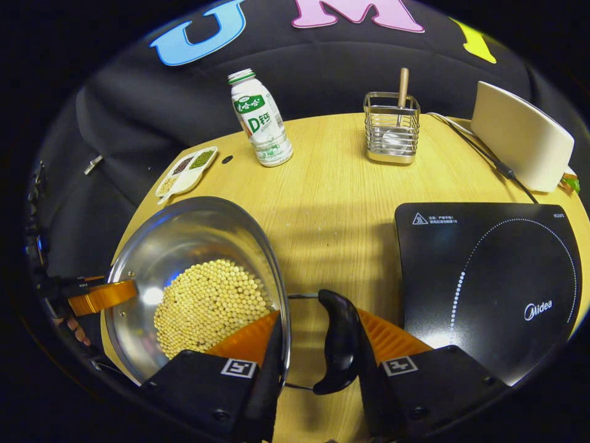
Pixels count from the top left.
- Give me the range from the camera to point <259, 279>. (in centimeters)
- The camera is 19.5 centimeters from point <259, 279>.
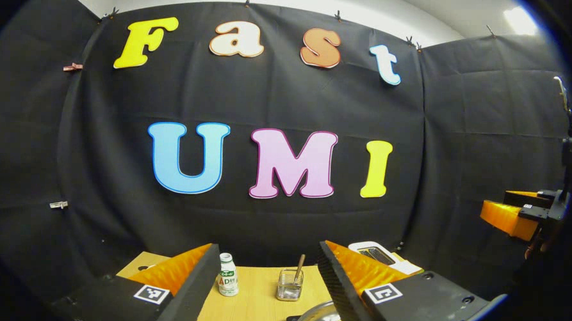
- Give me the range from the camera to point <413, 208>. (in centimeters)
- The camera is 96.7 centimeters from point <413, 208>.
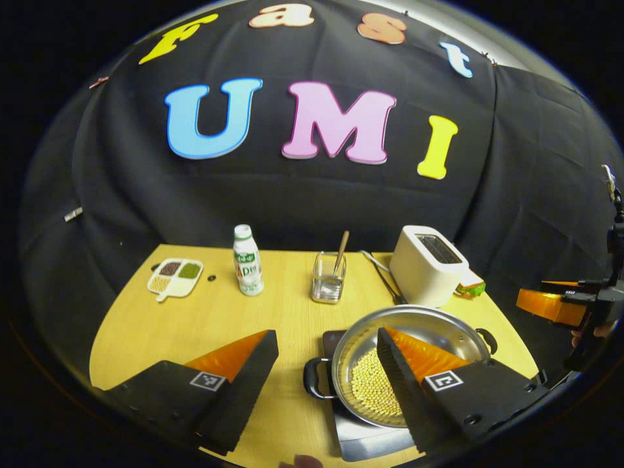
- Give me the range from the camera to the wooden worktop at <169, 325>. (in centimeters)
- The camera is 37.7 centimeters from the wooden worktop at <169, 325>.
